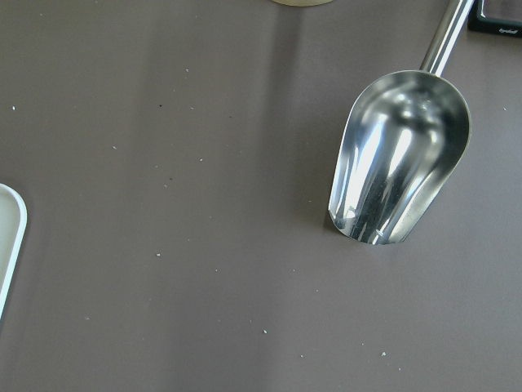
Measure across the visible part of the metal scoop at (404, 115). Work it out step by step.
True span ≈ 9.4 cm
Opposite edges: (360, 93), (466, 146)
Span in pixels = sqrt((466 - 360)^2 + (146 - 93)^2) = 119 px
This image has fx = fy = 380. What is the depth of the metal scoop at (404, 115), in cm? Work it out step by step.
Depth = focal length * true span / span in pixels = 380 * 9.4 / 119 = 30.0 cm
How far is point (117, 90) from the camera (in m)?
0.372
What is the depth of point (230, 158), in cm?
35.4
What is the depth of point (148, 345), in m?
0.334
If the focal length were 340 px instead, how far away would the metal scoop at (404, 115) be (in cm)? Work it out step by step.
Depth = focal length * true span / span in pixels = 340 * 9.4 / 119 = 26.9 cm
